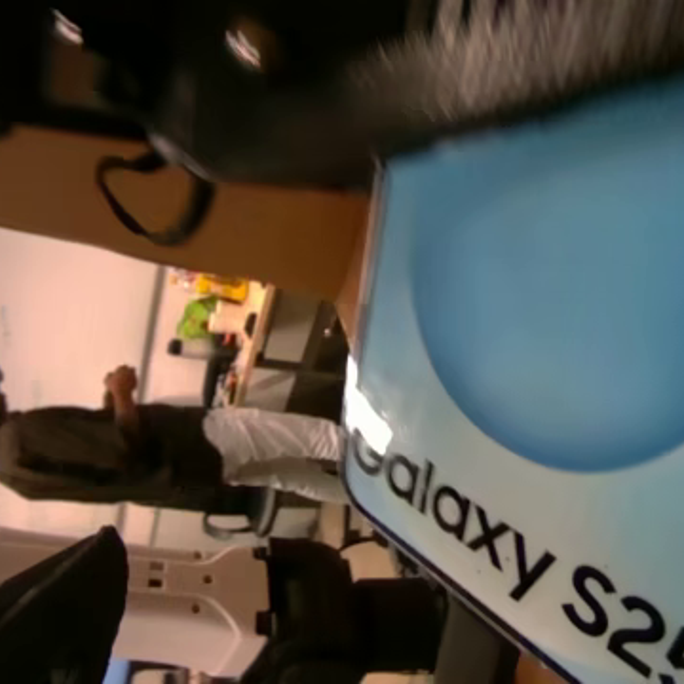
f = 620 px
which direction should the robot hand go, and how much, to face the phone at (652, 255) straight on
2.5 cm to the right, 5.2 cm up

